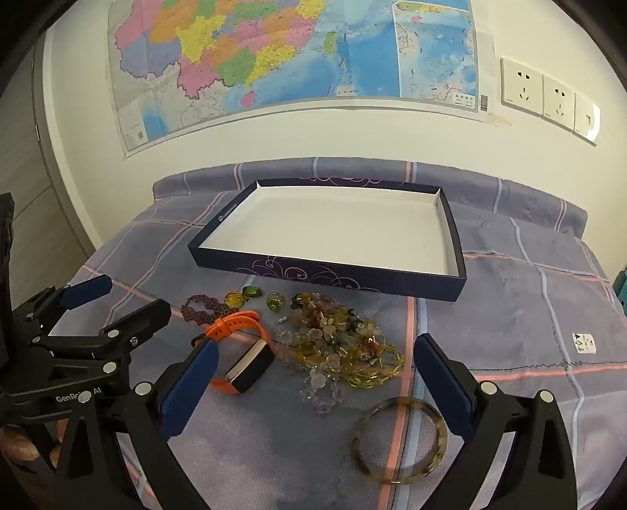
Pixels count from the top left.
Seen from the camera, the spot at pixel (160, 350) lies at a depth of 0.188m.
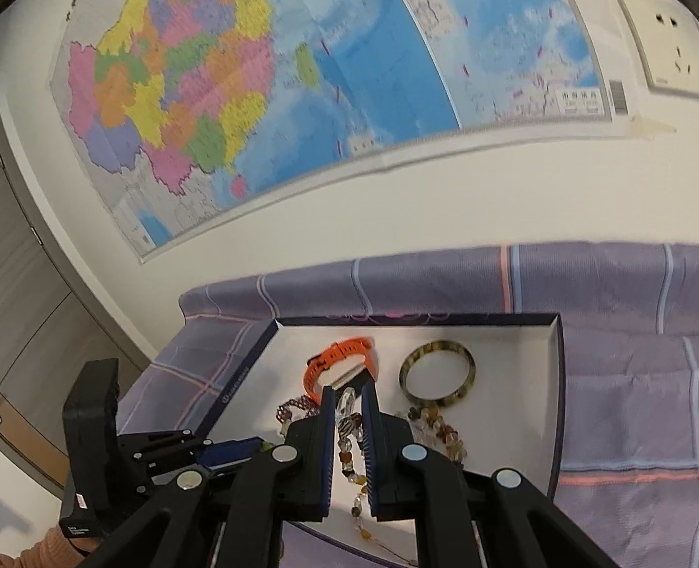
Seen from the camera, the spot at pixel (484, 78) lies at a depth of 0.183m.
